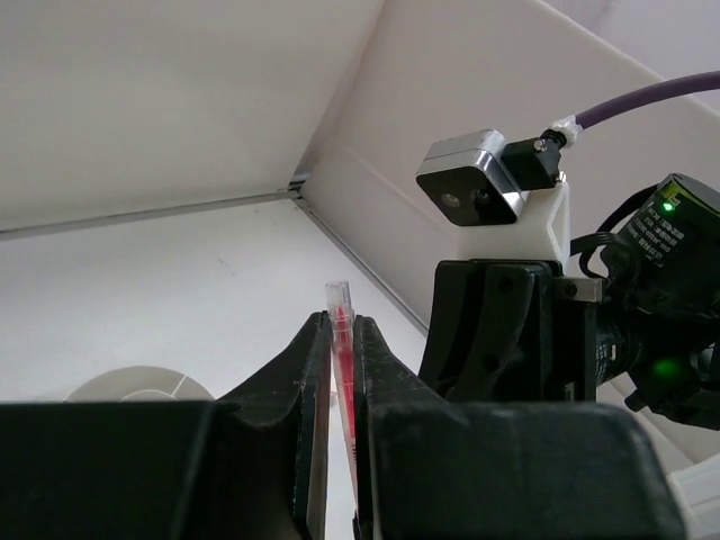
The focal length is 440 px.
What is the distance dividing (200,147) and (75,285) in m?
0.287

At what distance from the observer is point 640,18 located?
783mm

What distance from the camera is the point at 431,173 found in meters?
0.203

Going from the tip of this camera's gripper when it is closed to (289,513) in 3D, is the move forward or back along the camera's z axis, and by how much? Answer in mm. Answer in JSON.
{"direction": "back", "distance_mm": 82}

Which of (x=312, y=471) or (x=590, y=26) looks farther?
(x=590, y=26)

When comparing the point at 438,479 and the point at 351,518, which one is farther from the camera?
the point at 351,518

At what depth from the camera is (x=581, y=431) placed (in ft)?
0.108

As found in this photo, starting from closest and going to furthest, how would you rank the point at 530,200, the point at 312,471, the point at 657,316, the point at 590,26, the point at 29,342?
the point at 312,471, the point at 530,200, the point at 657,316, the point at 29,342, the point at 590,26

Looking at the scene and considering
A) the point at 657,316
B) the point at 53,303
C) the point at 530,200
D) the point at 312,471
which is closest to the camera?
the point at 312,471

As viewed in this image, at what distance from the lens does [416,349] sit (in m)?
0.801

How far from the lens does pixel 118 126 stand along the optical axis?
0.580 m

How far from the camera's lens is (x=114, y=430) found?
3.3cm

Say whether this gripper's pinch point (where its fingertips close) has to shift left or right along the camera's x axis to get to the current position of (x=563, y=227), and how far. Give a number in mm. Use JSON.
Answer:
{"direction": "right", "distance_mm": 96}

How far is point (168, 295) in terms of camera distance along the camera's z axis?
61.6 cm

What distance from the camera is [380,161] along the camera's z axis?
0.899 meters

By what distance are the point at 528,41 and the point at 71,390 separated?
78.1 centimetres

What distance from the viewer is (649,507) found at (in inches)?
1.19

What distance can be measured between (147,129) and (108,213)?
6.06 inches

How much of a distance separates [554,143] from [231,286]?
58.3 centimetres

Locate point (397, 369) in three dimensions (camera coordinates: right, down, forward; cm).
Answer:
(0.7, 2.0, 9.5)

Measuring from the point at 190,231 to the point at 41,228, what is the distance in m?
0.205

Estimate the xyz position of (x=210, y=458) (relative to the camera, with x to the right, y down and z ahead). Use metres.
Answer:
(-0.013, 0.015, 0.037)

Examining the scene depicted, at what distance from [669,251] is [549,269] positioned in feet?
0.229

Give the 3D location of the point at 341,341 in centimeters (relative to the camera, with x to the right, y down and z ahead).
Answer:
(-0.7, 2.0, 13.3)

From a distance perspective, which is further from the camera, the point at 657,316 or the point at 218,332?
the point at 218,332

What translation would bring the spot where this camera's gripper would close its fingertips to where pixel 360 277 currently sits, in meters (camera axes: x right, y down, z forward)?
(0.000, -0.014, 0.725)

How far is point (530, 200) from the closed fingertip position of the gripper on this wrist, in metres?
0.109
